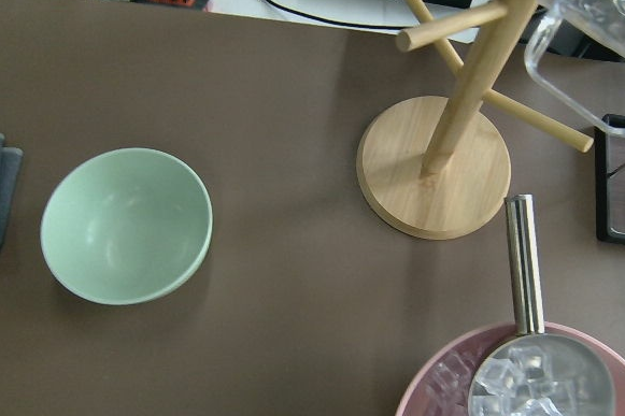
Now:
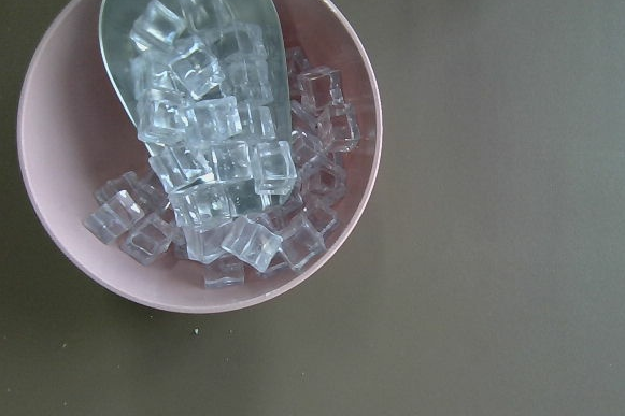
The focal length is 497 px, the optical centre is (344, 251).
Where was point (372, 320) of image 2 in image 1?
out of view
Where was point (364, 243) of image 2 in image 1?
out of view
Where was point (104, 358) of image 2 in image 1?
out of view
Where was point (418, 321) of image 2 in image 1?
out of view
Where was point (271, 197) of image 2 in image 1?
out of view
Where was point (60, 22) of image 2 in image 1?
[431, 365]
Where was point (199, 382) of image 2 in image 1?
out of view
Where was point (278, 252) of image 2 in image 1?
out of view
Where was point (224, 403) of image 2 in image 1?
out of view
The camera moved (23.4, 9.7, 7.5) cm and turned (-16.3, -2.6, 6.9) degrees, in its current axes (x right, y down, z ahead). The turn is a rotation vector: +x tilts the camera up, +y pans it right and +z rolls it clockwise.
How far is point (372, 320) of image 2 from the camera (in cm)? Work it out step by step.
Same point in image 1: out of view, so can't triangulate
Depth by eye ≈ 36.4 cm
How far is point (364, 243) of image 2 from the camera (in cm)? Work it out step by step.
Same point in image 1: out of view, so can't triangulate
Depth by eye ≈ 36.4 cm
